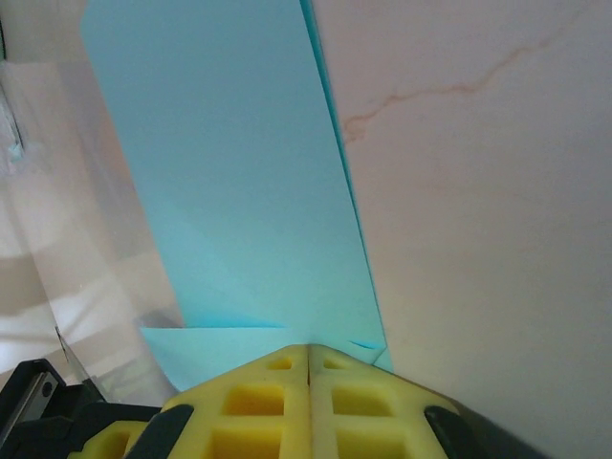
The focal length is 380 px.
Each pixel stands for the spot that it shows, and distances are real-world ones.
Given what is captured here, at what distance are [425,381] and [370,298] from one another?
1.8 cm

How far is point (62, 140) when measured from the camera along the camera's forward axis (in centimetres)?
22.4

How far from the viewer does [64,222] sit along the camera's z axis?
11.83 inches

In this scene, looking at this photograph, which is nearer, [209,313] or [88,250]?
[209,313]

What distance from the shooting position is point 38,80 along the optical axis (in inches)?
8.87

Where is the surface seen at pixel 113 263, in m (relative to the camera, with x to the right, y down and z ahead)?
(-0.113, 0.020, 0.221)

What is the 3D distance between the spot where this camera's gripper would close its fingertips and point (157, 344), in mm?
97

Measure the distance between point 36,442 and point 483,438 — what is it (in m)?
0.148

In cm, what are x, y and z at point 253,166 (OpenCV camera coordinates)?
(-1.2, -1.5, 8.8)

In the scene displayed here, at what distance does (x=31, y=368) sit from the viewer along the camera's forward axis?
0.163 m

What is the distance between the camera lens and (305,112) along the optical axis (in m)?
0.071

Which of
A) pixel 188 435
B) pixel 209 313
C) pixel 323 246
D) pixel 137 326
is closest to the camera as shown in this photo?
pixel 188 435

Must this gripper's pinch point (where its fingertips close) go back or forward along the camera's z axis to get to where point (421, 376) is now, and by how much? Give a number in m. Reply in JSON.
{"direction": "back", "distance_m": 0.024}

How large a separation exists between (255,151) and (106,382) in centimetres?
40.7

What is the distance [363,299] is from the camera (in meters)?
0.074

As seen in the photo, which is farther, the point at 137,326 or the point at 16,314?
the point at 16,314

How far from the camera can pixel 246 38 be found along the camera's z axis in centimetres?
7.7

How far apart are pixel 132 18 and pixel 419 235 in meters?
0.108

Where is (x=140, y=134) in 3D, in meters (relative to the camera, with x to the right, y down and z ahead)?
(-0.058, -0.034, 0.133)

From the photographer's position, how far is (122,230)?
0.611ft

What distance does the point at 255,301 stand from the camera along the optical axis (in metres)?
0.106

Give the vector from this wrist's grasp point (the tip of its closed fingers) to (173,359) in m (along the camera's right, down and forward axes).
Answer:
(-0.057, 0.021, 0.065)

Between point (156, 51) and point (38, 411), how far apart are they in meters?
0.153

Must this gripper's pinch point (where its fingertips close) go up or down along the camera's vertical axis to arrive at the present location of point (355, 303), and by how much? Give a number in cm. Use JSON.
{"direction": "up", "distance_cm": 1.9}

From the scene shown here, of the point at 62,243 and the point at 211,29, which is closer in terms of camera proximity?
the point at 211,29

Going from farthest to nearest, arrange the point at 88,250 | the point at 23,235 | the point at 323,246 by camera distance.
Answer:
the point at 23,235 → the point at 88,250 → the point at 323,246
